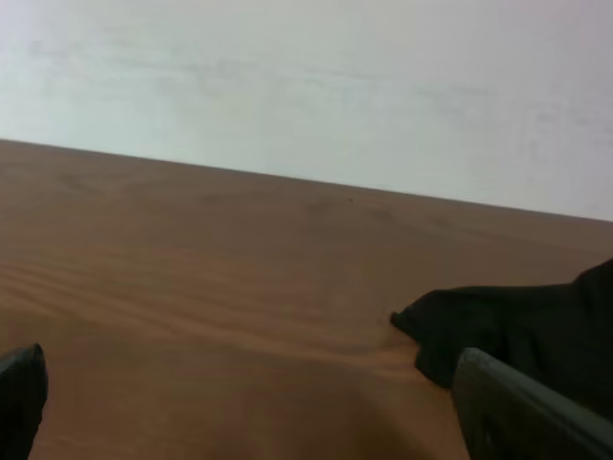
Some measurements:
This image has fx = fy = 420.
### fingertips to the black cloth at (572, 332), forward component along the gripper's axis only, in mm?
Roughly 214 mm ahead of the tips.

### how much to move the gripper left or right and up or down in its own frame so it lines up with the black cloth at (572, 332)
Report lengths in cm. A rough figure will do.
It's 28 cm to the right and 16 cm down.

